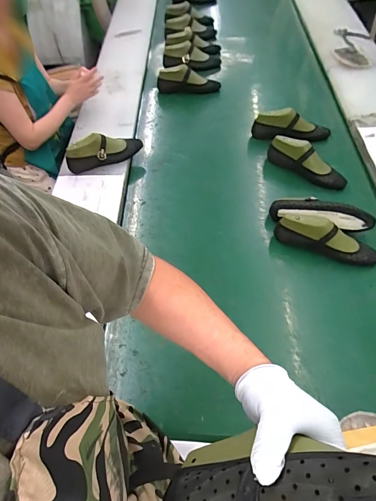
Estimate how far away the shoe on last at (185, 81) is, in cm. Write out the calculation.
Edges: (157, 82), (220, 83)
Real span ≈ 31.5 cm
Span in the image = √((220 − 157)² + (83 − 82)²) = 63 px
Focal length ≈ 310 px
Depth = focal length × real span ÷ span in the image = 310 × 31.5 ÷ 63 = 155.0 cm
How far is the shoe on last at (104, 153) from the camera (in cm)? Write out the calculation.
Edges: (66, 164), (142, 142)
Real span ≈ 29.2 cm
Span in the image = √((142 − 66)² + (164 − 142)²) = 79 px
Depth = focal length × real span ÷ span in the image = 310 × 29.2 ÷ 79 = 114.6 cm
